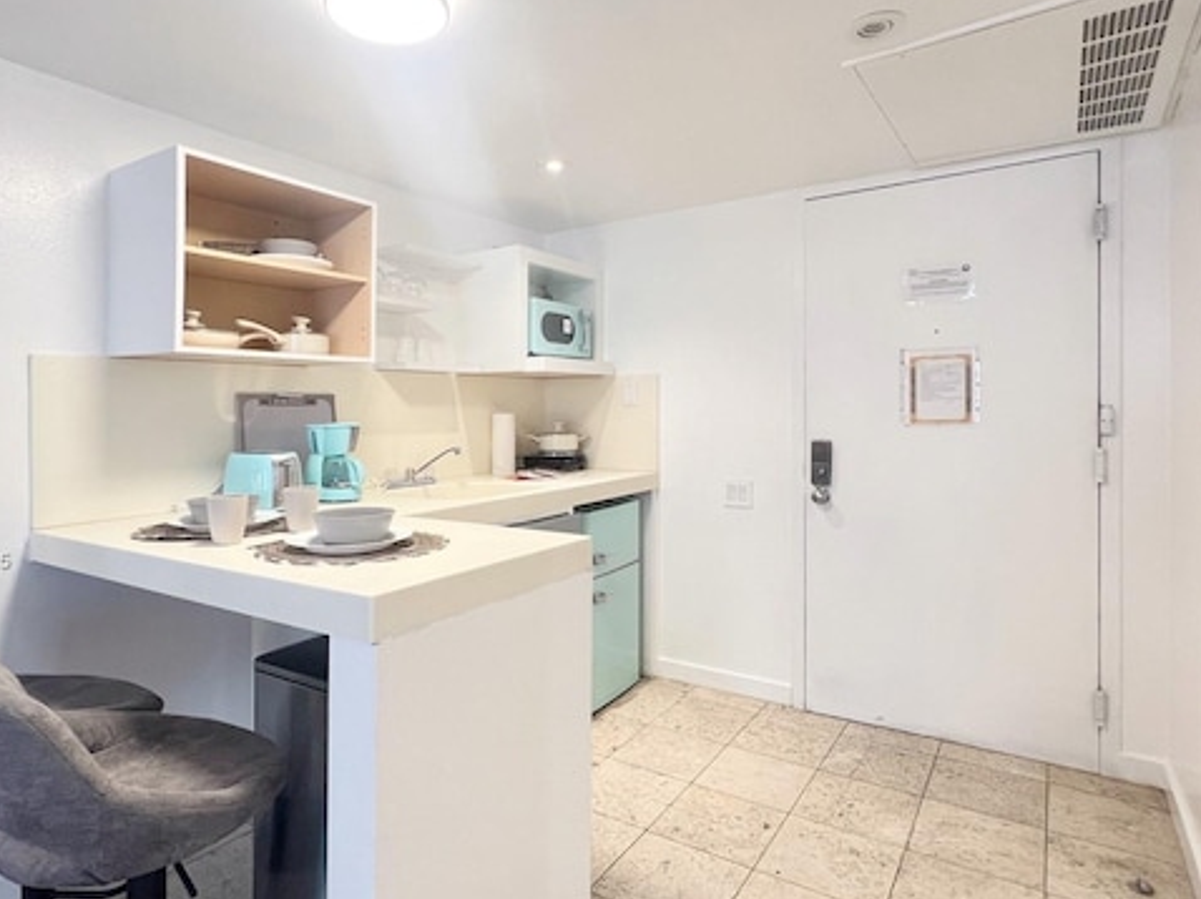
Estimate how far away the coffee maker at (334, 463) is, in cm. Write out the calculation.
Edges: (334, 422), (334, 503)
Real size ≈ 25.4 cm
Size in pixels = 503 - 422 = 81 px
Focal length ≈ 770 px
Distance from the camera = focal length * real size / size in pixels = 770 * 25.4 / 81 = 241.5 cm
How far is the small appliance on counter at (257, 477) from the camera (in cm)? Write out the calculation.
Edges: (221, 481), (302, 481)
Real size ≈ 23.4 cm
Size in pixels = 302 - 221 = 81 px
Distance from the camera = focal length * real size / size in pixels = 770 * 23.4 / 81 = 222.4 cm
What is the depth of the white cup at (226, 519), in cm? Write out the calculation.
Edges: (228, 494), (228, 546)
Real size ≈ 11.5 cm
Size in pixels = 546 - 494 = 52 px
Distance from the camera = focal length * real size / size in pixels = 770 * 11.5 / 52 = 170.3 cm
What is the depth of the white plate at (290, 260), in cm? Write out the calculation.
Edges: (249, 257), (333, 265)
Real size ≈ 23.9 cm
Size in pixels = sqrt((333 - 249)^2 + (265 - 257)^2) = 84 px
Distance from the camera = focal length * real size / size in pixels = 770 * 23.9 / 84 = 219.1 cm
